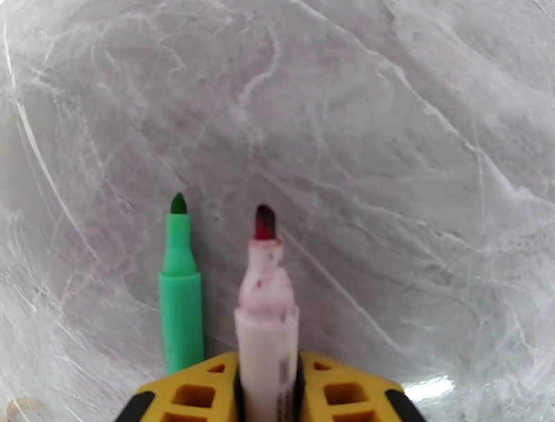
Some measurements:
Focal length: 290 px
Prompt: In the picture, if the uncapped green pen at (180, 305) slid a little to the right, would the sideways gap between the uncapped green pen at (180, 305) and the white pen at (266, 326) widen?
Response: no

Prompt: Coming at the uncapped green pen at (180, 305) from the side opposite the white pen at (266, 326): is that the left or right in the camera image?
Response: left

